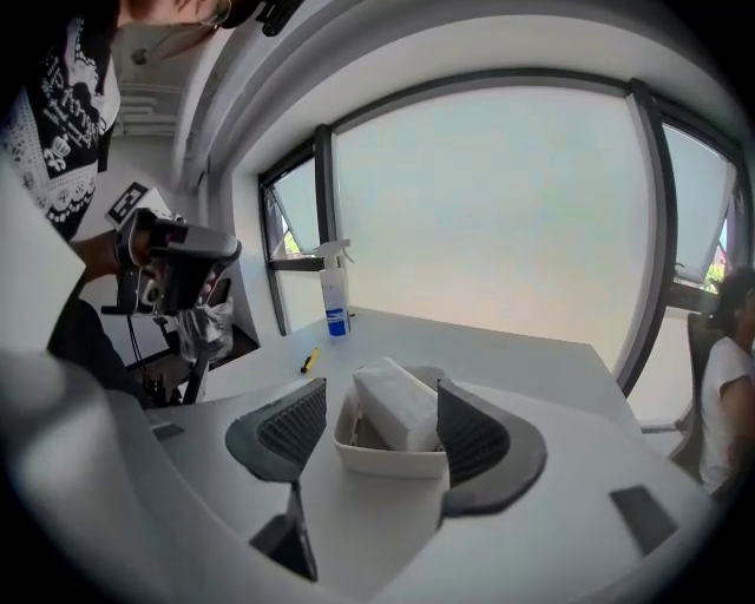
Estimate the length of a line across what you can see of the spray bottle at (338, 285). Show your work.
Real size ≈ 22.8 cm
Endpoints: (331, 242), (346, 334)
Size in pixels = √((346 - 331)² + (334 - 242)²) = 93 px
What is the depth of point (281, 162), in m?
1.11
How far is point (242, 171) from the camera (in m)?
1.12
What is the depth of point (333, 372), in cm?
32.9
